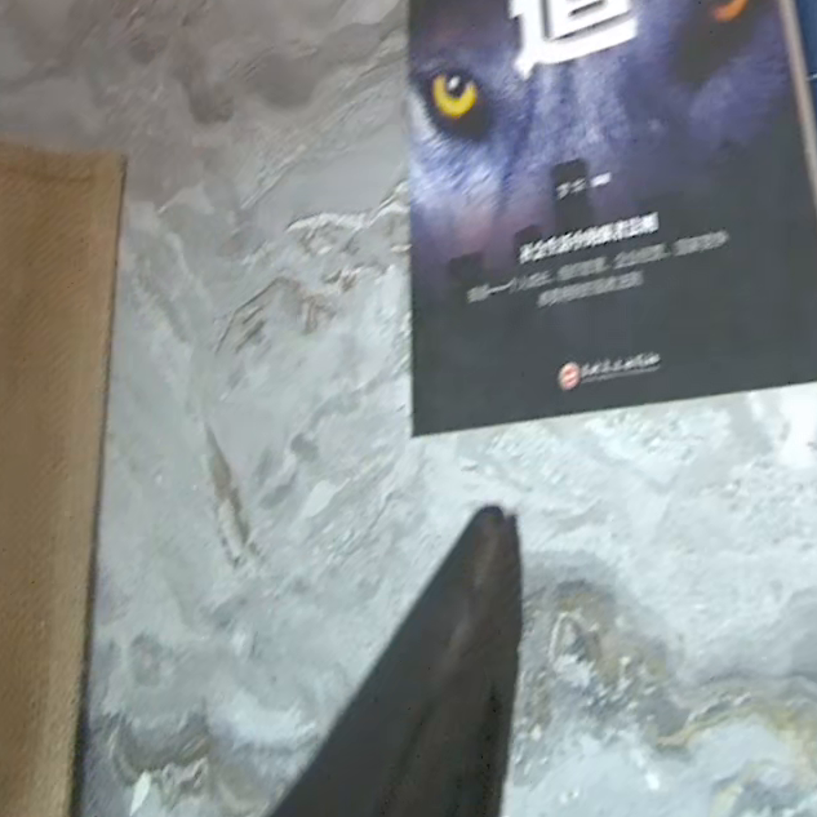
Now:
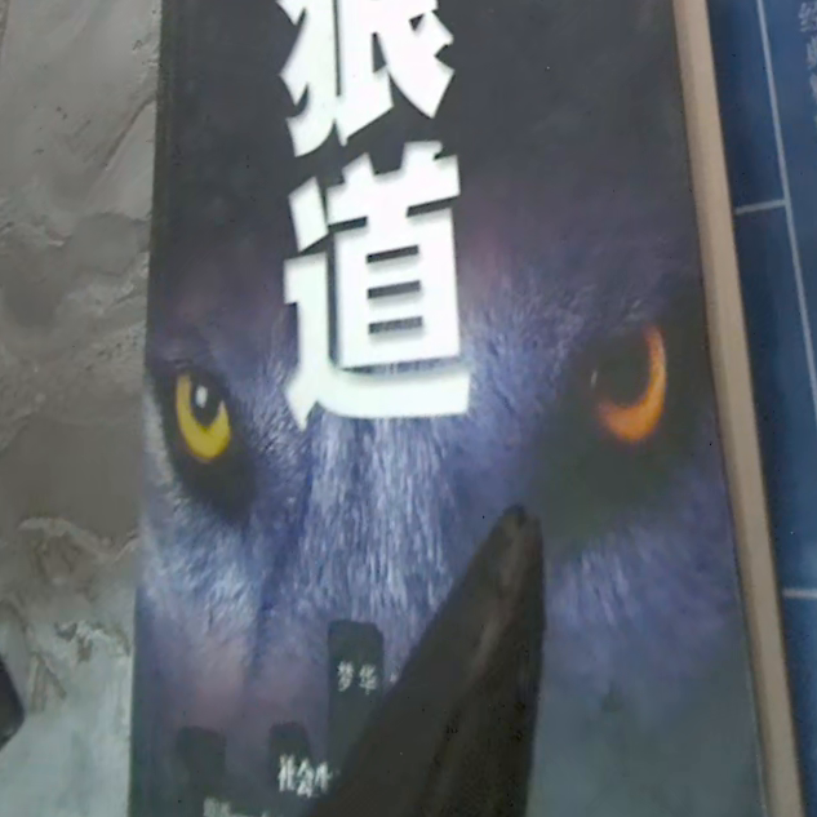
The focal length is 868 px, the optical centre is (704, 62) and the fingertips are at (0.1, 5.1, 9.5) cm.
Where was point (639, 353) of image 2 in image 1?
out of view
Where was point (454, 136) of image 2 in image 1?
out of view
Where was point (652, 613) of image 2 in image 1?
[744, 94]
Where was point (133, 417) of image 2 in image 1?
[395, 120]
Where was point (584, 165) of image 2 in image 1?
out of view
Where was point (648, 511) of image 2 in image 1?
[741, 48]
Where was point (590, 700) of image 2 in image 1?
[712, 148]
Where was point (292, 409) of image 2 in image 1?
[519, 71]
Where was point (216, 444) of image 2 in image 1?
[465, 105]
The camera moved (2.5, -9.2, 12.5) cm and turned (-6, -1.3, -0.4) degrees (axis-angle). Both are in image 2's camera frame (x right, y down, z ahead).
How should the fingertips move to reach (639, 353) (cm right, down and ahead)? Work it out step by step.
Match in image 1: out of view, so can't triangulate
Estimated depth ≈ 13.1 cm
Right of the camera ≈ -1.0 cm
Down from the camera ≈ 4.1 cm
From the fingertips = (right, down, depth) - fingertips = (-1.0, 4.1, 13.1) - (0.1, 5.1, 9.5) = (-1.1, -1.0, 3.6) cm
Between the fingers? no
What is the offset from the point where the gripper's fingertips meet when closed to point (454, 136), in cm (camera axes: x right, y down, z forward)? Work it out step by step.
Match in image 1: out of view, so can't triangulate
Estimated depth ≈ 15.7 cm
Right of the camera = (x - centre x) · depth / focal length = (454 - 704) · 15.7 / 868 = -4.5 cm
Down from the camera = (y - centre y) · depth / focal length = (136 - 62) · 15.7 / 868 = 1.3 cm
From the fingertips = (right, down, depth) - fingertips = (-4.5, 1.3, 15.7) - (0.1, 5.1, 9.5) = (-4.6, -3.8, 6.2) cm
Between the fingers? no
